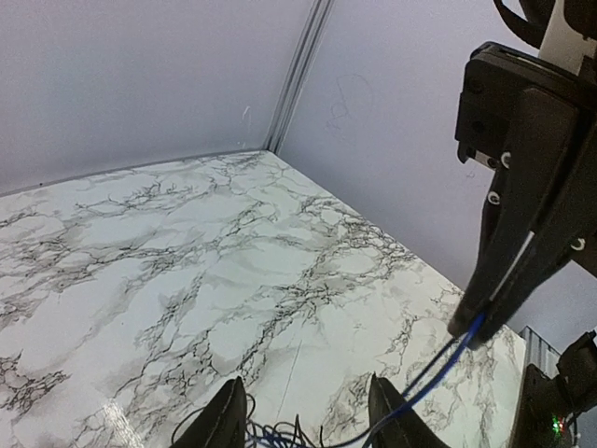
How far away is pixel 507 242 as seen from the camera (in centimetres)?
7.1

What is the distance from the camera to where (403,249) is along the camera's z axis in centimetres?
57.4

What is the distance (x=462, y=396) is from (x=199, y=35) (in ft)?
2.237

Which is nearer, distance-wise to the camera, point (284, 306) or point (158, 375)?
point (158, 375)

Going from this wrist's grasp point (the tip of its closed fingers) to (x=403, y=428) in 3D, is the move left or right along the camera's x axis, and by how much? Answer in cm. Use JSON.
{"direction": "right", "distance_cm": 2.2}

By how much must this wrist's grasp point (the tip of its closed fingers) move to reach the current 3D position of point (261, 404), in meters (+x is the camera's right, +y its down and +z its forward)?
(-0.040, 0.106, 0.164)

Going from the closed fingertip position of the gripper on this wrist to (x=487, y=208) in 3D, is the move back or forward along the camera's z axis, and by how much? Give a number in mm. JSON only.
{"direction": "forward", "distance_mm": 22}

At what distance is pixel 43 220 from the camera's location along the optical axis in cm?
32.2

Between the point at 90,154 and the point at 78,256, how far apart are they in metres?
0.226

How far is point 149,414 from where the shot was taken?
0.690ft

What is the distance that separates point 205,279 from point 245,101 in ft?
1.451

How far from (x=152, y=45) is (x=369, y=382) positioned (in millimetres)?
568

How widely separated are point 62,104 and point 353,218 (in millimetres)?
546

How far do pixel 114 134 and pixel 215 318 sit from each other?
37.0 cm

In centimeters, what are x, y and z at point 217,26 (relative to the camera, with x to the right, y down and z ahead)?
(-15.5, -36.5, 47.0)

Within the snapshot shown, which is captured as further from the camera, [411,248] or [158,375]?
[411,248]

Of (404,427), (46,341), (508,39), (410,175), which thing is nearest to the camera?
(404,427)

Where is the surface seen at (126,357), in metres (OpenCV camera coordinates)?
(-0.165, 0.117, 0.244)

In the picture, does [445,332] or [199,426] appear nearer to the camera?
[199,426]

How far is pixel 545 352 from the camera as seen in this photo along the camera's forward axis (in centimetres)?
46.0

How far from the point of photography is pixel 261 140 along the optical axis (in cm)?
75.8

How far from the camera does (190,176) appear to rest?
528 millimetres

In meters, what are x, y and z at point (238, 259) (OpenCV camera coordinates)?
(-0.086, 0.038, 0.406)

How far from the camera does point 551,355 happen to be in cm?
45.6

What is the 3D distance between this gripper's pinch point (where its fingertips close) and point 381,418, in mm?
27

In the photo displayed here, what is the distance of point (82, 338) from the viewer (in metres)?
0.236

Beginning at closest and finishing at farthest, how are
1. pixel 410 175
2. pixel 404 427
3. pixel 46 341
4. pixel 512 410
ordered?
pixel 404 427 → pixel 46 341 → pixel 512 410 → pixel 410 175
